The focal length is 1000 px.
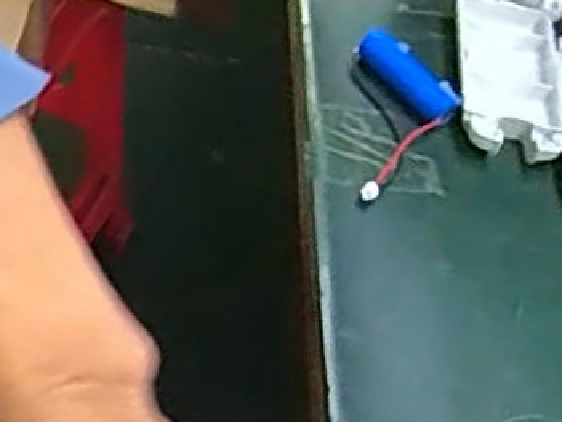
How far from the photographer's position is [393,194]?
1.287 ft

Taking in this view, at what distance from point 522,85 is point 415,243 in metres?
0.102

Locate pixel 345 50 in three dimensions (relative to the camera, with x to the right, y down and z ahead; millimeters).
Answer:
(28, -70, 437)

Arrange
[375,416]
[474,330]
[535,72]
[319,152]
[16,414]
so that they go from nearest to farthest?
[16,414], [375,416], [474,330], [319,152], [535,72]

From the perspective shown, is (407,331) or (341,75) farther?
(341,75)

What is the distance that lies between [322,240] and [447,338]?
0.186 feet

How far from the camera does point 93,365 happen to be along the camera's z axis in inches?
11.52

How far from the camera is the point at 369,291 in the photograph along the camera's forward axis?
0.358 m

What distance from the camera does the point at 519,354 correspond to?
1.171ft

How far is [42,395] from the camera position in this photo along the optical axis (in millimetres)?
281

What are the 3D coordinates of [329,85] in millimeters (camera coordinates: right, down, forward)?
(20, -53, 425)

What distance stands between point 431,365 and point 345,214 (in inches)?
2.67

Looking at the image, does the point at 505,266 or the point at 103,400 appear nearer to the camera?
the point at 103,400

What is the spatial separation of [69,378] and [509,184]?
0.680 feet

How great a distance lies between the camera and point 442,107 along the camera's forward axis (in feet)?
1.368

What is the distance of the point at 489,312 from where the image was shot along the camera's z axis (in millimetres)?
365

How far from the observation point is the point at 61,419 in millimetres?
275

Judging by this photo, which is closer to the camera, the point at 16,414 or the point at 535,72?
the point at 16,414

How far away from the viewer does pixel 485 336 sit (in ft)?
1.175

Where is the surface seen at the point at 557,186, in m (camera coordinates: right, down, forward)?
(0.113, -0.010, 0.414)

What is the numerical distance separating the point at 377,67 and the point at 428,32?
0.148 ft

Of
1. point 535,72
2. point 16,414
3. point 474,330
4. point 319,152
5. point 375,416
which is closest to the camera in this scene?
point 16,414

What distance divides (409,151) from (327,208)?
0.049 m
